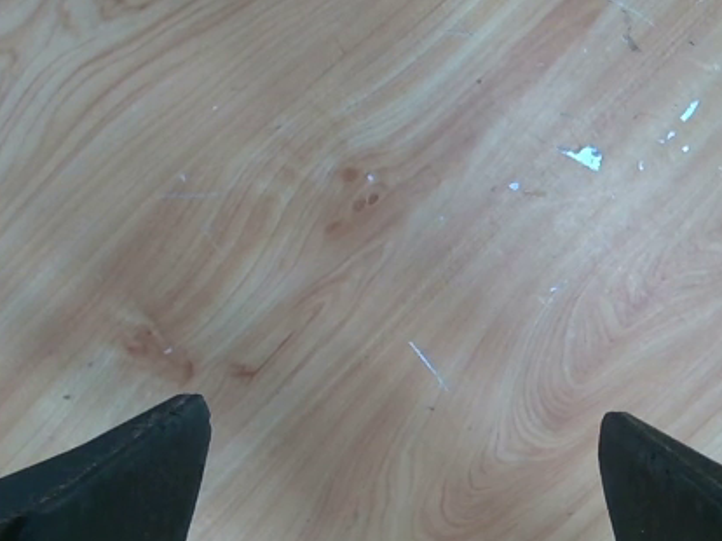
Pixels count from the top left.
camera to the spot at pixel x=363, y=241 distance pls
9.5 inches
Tell me the distance between the camera and the spot at pixel x=553, y=320.
9.7 inches
If I'm looking through this camera, how far away is the spot at pixel x=220, y=49?
9.3 inches
I'm wondering how far the spot at pixel x=529, y=142 is from the spot at pixel x=607, y=49.
1.7 inches
Give an estimate of the distance between the spot at pixel x=363, y=241 and the spot at pixel x=21, y=304.
4.6 inches
